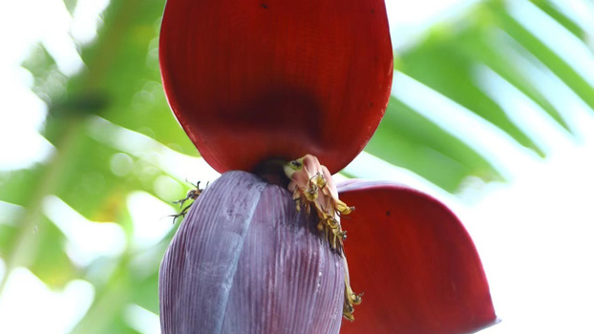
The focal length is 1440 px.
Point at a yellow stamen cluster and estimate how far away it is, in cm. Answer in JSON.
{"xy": [326, 210], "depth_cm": 75.3}
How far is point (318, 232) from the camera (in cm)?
75.0
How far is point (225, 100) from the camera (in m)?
0.772
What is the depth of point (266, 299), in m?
0.704
